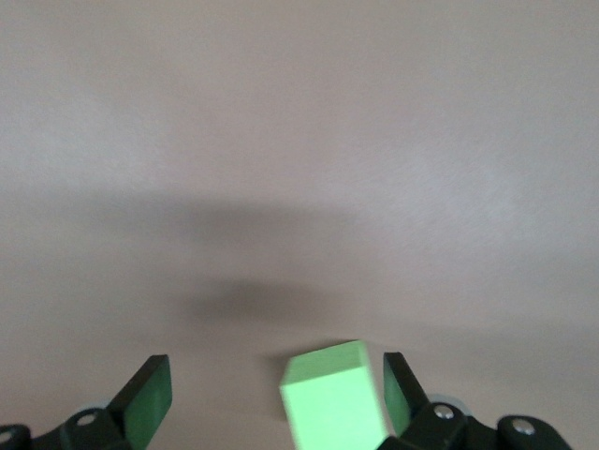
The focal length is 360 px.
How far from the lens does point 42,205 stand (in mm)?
316

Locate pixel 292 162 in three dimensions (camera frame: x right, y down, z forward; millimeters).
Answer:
(-8, -52, 295)

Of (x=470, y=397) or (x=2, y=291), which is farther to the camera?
(x=2, y=291)

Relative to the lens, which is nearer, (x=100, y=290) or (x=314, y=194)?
(x=314, y=194)

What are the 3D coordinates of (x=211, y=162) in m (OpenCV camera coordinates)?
(-0.076, -0.053, 0.301)

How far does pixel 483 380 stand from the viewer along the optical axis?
29.3 centimetres

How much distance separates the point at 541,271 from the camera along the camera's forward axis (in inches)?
11.19

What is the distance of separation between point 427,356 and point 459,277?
0.231 feet

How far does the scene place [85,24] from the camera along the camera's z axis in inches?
11.96

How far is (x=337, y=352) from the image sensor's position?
28.4cm

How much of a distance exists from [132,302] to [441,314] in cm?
26.2

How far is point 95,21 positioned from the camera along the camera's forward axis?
303mm

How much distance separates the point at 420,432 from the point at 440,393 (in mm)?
234

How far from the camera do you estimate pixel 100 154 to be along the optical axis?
30.9 centimetres

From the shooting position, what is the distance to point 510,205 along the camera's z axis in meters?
0.28

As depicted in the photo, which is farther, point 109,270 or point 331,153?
point 109,270

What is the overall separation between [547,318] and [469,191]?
119 mm

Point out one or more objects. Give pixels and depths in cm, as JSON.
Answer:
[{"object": "cube", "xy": [331, 403], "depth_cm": 24.1}]
